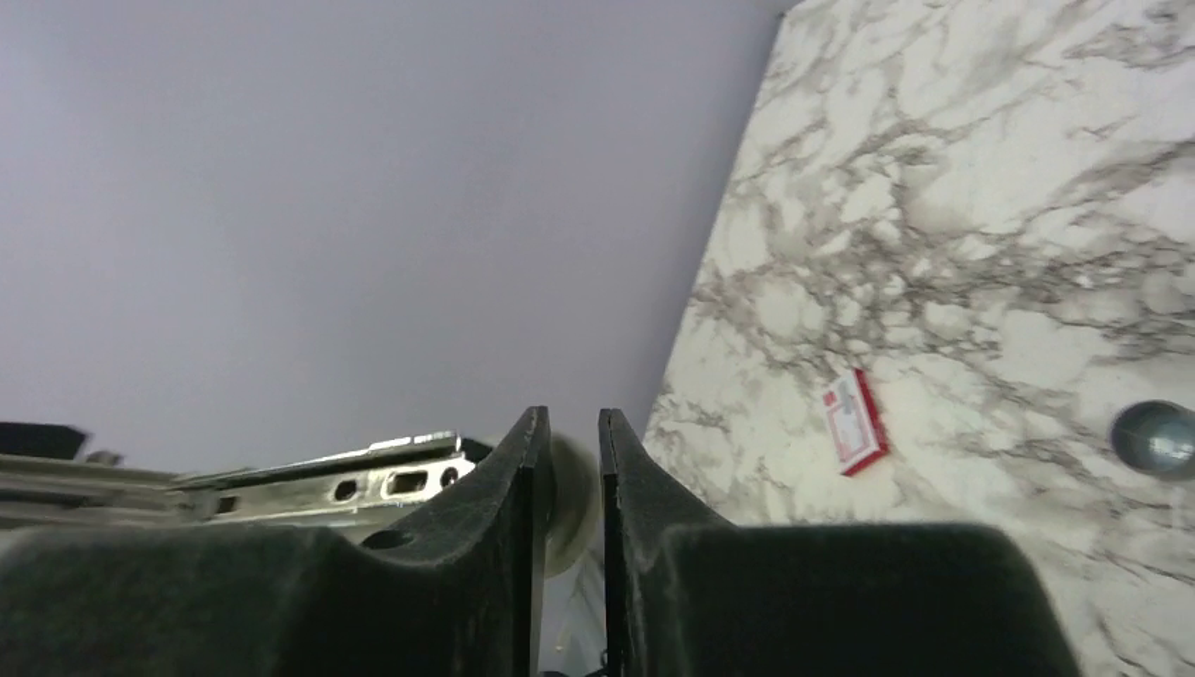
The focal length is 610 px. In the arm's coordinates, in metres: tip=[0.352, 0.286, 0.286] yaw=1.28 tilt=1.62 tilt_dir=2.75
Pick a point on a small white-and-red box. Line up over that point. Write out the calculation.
Small white-and-red box: at (853, 415)
Where the gripper would land: right of the image
Gap right in the image ≈ -0.119 m
Gap up in the image ≈ 0.181 m
Image right, in the arm's axes = (cos(yaw), sin(yaw)) = (cos(1.28), sin(1.28)) = (0.287, 0.958)
Image up, in the arm's axes = (-sin(yaw), cos(yaw)) = (-0.958, 0.287)
Move = gap right * image right + gap up * image up = -0.119 * (0.287, 0.958) + 0.181 * (-0.958, 0.287) = (-0.208, -0.062) m
Goal = tip + move = (0.352, 0.286) + (-0.208, -0.062) = (0.144, 0.224) m
Distance to move = sqrt((-0.208)^2 + (-0.062)^2) = 0.217 m
Already lined up (within 0.02 m)? 0.217 >= 0.02, so no
